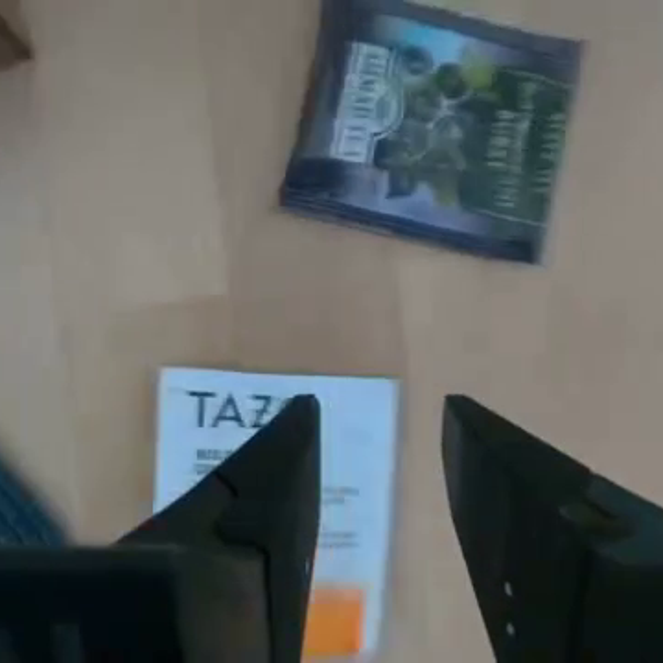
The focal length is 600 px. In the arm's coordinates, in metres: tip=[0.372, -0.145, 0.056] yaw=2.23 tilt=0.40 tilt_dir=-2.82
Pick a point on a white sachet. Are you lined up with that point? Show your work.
White sachet: at (358, 483)
Where the gripper would land: (320, 399)
Gap right in the picture ≈ 0.011 m
Gap up in the picture ≈ -0.025 m
Picture right, in the arm's axes = (cos(yaw), sin(yaw)) = (cos(2.23), sin(2.23)) = (-0.612, 0.790)
Picture up, in the arm's axes = (-sin(yaw), cos(yaw)) = (-0.790, -0.612)
Move = gap right × picture right + gap up × picture up = 0.011 × (-0.612, 0.790) + (-0.025) × (-0.790, -0.612) = (0.013, 0.024) m
Target = tip + move = (0.372, -0.145) + (0.013, 0.024) = (0.385, -0.121) m
Distance to move = √(0.013² + 0.024²) = 0.027 m
Lined up (within 0.02 m)? 0.027 ≥ 0.02, so no
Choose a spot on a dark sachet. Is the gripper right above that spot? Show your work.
Dark sachet: at (435, 127)
Where the gripper would land: (320, 399)
Gap right in the picture ≈ 0.030 m
Gap up in the picture ≈ 0.077 m
Picture right, in the arm's axes = (cos(yaw), sin(yaw)) = (cos(2.23), sin(2.23)) = (-0.612, 0.790)
Picture up, in the arm's axes = (-sin(yaw), cos(yaw)) = (-0.790, -0.612)
Move = gap right × picture right + gap up × picture up = 0.030 × (-0.612, 0.790) + 0.077 × (-0.790, -0.612) = (-0.079, -0.023) m
Target = tip + move = (0.372, -0.145) + (-0.079, -0.023) = (0.293, -0.168) m
Distance to move = √((-0.079)² + (-0.023)²) = 0.082 m
Lined up (within 0.02 m)? 0.082 ≥ 0.02, so no
